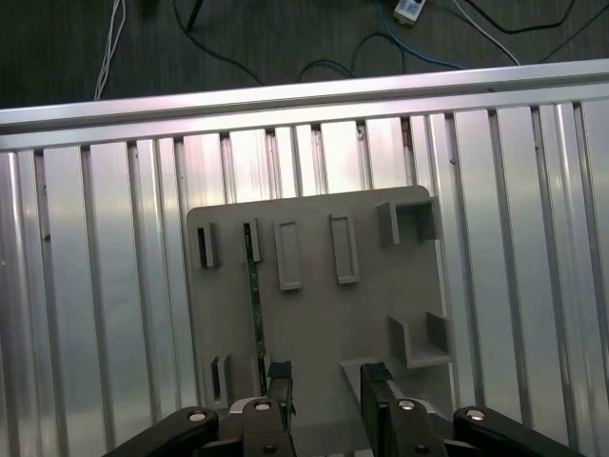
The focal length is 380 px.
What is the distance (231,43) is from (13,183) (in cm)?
102.5

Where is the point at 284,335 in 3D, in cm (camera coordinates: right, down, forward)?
(-1.6, 8.5, 31.4)

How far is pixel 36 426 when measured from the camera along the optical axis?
31.1 cm

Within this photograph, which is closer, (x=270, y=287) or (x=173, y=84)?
(x=270, y=287)

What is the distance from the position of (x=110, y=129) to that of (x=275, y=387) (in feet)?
0.938

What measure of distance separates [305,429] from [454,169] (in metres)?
0.260

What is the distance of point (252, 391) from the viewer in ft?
1.016

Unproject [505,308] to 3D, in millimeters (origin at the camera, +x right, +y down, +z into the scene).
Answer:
(178, 66, 329)

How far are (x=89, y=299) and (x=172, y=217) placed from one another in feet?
0.321

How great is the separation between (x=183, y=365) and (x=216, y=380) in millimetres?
39

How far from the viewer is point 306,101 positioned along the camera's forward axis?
1.087 ft

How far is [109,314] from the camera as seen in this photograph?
0.316 meters

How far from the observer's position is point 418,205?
0.967 feet

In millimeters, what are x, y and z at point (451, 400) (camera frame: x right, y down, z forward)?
(127, 142, 319)

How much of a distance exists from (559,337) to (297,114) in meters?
0.304

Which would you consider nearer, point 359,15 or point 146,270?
point 146,270

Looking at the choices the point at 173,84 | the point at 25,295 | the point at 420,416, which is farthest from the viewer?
the point at 173,84

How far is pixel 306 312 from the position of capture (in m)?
0.315

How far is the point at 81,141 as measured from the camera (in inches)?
12.59

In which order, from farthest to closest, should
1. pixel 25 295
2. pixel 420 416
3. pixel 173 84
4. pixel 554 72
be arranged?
pixel 173 84 > pixel 554 72 > pixel 25 295 > pixel 420 416

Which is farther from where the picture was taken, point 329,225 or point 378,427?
point 329,225

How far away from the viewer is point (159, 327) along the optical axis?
318mm

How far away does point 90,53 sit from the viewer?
1169 millimetres
